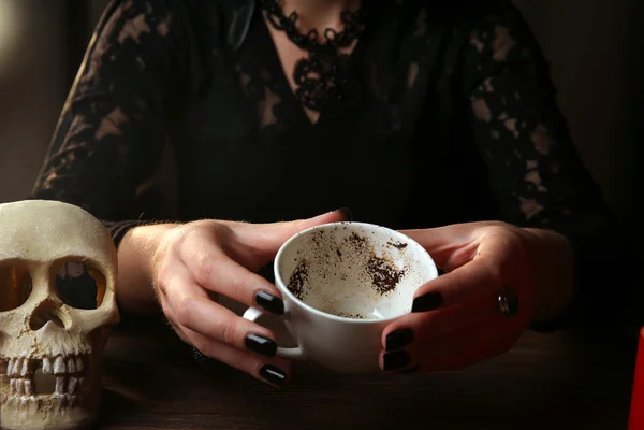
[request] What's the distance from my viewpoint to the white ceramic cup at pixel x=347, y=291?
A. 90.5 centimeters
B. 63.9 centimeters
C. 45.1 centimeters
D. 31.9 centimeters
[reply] B
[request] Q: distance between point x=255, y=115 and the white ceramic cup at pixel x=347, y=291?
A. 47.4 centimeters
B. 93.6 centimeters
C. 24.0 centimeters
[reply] C
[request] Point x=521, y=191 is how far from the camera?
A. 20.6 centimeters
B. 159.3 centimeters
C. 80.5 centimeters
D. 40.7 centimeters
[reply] C
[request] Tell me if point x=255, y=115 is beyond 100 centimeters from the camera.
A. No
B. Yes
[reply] A
